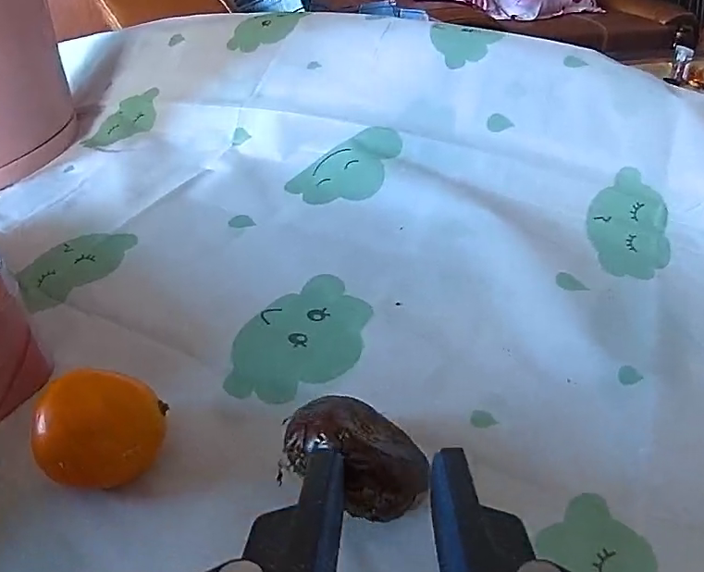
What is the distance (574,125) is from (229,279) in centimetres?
18.8

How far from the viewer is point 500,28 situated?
6.594 feet

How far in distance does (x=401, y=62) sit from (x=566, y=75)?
9.3 cm

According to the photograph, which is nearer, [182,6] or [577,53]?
[577,53]

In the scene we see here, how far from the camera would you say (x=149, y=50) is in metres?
0.372

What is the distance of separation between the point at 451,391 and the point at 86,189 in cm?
23.1

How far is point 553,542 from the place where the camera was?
13.5 centimetres

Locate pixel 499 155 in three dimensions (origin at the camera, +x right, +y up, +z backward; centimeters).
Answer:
(7.5, 6.8, -28.0)

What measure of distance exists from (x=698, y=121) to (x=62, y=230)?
0.331 meters

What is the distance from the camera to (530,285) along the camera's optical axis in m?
0.216

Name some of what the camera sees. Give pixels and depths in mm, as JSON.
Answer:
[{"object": "desk", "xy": [467, 256], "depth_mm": 233}, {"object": "dark brown wrinkled fruit", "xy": [364, 454], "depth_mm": 137}]

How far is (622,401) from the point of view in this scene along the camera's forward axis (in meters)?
0.171

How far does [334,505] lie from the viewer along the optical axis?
3.87 inches

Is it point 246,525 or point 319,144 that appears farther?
point 319,144

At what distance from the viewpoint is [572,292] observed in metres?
0.212

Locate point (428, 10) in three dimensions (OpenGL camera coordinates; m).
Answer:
(0.265, 0.998, -1.871)

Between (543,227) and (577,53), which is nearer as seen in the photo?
(543,227)

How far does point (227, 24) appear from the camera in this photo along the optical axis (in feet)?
1.178
